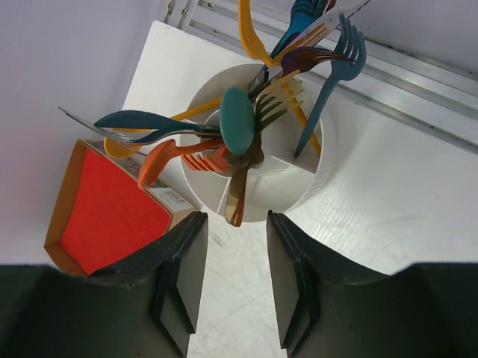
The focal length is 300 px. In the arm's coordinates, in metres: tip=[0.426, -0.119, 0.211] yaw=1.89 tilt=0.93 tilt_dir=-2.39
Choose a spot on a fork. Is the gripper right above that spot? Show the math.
Fork: at (351, 45)
Going straight down, the gripper lands at: (308, 191)
Offset right in the image ≈ 0.048 m
Offset up in the image ≈ 0.094 m
Image right, in the arm's axes = (cos(yaw), sin(yaw)) = (cos(1.89), sin(1.89)) = (-0.314, 0.949)
Image up, in the arm's axes = (-sin(yaw), cos(yaw)) = (-0.949, -0.314)
Move = offset right * image right + offset up * image up = 0.048 * (-0.314, 0.949) + 0.094 * (-0.949, -0.314) = (-0.104, 0.016) m
New position = tip + move = (0.426, -0.119) + (-0.104, 0.016) = (0.322, -0.103) m
Distance to move = sqrt((-0.104)^2 + 0.016^2) = 0.105 m
Lined up (within 0.02 m)? 0.105 >= 0.02, so no
